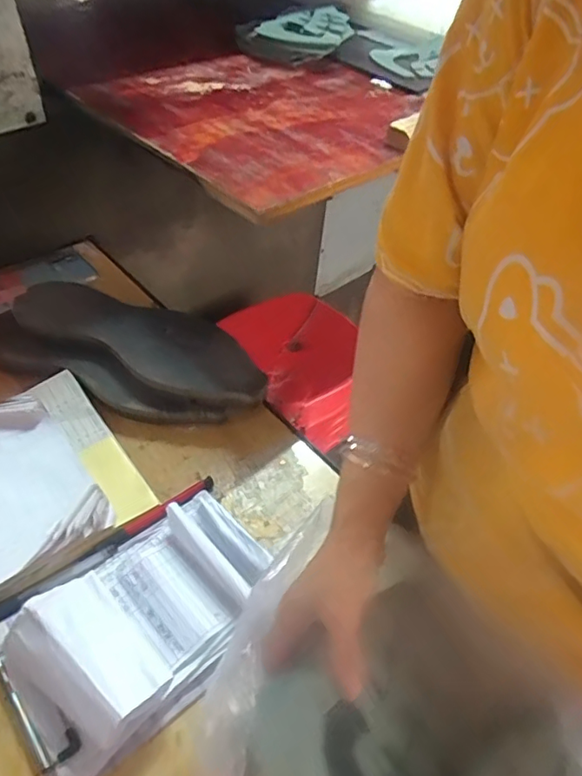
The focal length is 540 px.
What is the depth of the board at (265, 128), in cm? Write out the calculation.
Edges: (67, 91), (407, 115)
Actual size ≈ 42.4 cm
Apparent size = √((407 - 67)² + (115 - 91)²) = 341 px
Distance from the camera = focal length · actual size / apparent size = 540 · 42.4 / 341 = 67.1 cm
